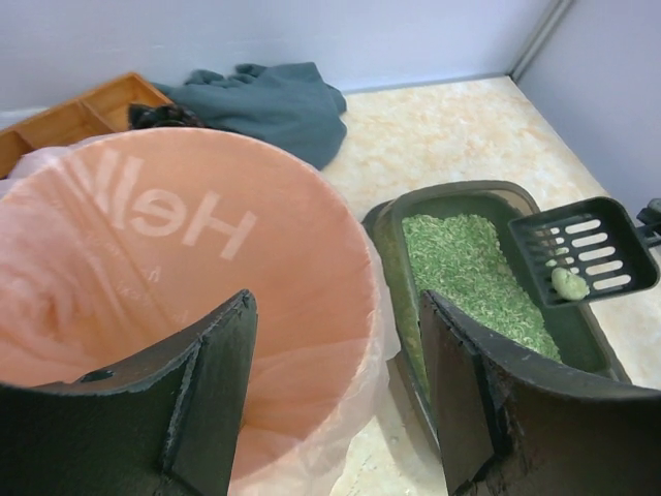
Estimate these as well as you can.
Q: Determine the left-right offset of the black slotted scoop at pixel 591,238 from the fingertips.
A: 26 cm right
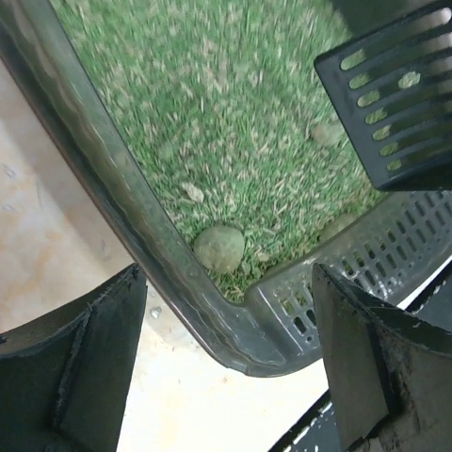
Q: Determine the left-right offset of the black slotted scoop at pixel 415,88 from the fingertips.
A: 10 cm right
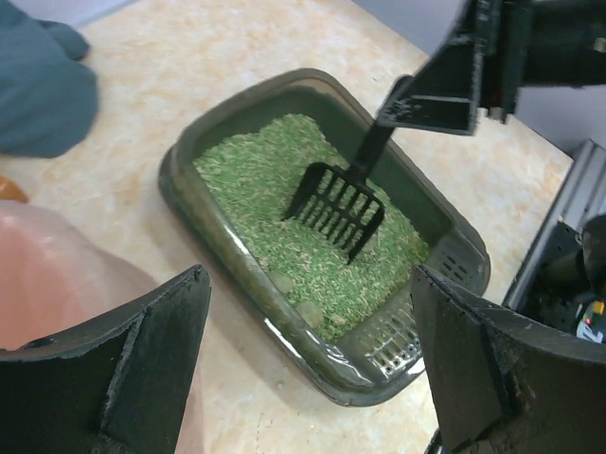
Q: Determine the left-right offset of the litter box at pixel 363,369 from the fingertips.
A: 5 cm right
